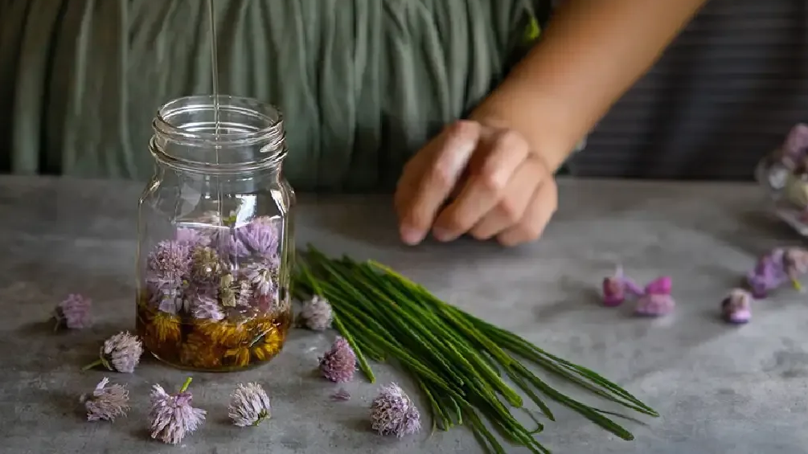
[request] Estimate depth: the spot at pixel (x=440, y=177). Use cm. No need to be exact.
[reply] 109 cm
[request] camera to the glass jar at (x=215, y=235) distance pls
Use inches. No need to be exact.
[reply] 39 in
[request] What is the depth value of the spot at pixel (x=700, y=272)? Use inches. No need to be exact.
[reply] 43 in
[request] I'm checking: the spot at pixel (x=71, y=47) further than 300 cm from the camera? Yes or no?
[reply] no
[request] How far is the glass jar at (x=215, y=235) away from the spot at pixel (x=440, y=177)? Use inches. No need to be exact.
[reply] 6 in
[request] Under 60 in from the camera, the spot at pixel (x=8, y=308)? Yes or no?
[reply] yes
